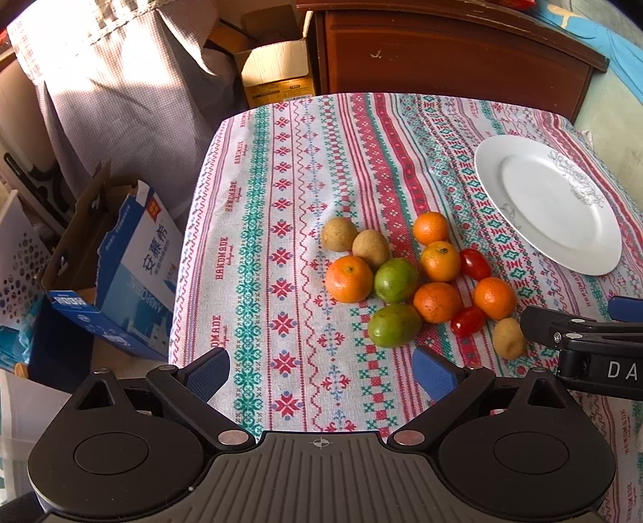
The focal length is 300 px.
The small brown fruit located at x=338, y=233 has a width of 2.4cm.
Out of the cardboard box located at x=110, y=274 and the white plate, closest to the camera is the white plate.
